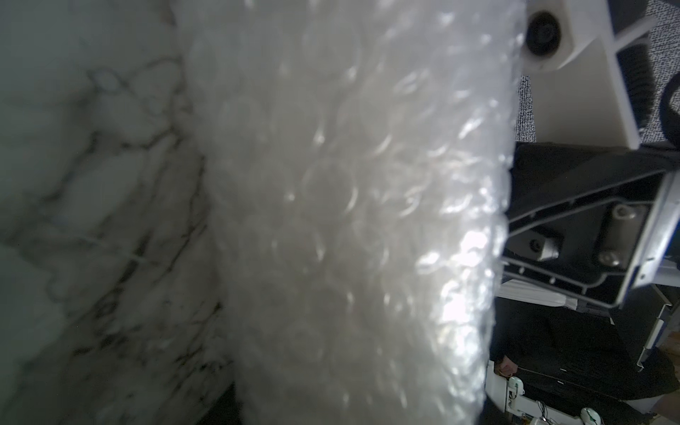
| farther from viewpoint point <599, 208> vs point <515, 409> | Point <599, 208>. |
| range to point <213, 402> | 7.7 cm. |
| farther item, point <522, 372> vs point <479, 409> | Point <522, 372>. |
